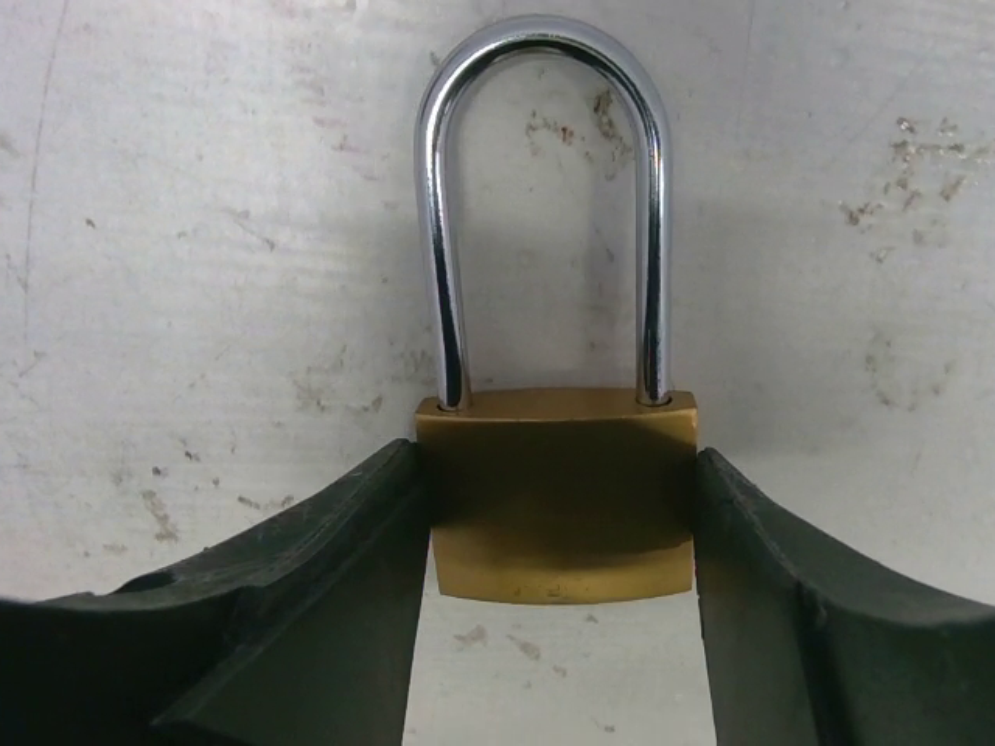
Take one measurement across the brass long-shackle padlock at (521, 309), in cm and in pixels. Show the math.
Physical size ≈ 4.7 cm
Edge pixels: (432, 309), (667, 309)
Apparent size = 667 - 432 = 235 px
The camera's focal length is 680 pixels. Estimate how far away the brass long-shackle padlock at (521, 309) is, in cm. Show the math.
Depth = focal length × physical size / apparent size = 680 × 4.7 / 235 = 13.6 cm
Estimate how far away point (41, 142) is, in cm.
11.7
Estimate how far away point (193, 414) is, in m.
0.146
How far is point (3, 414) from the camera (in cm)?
14.2
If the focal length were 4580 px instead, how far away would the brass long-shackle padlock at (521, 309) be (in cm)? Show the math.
Depth = focal length × physical size / apparent size = 4580 × 4.7 / 235 = 91.6 cm
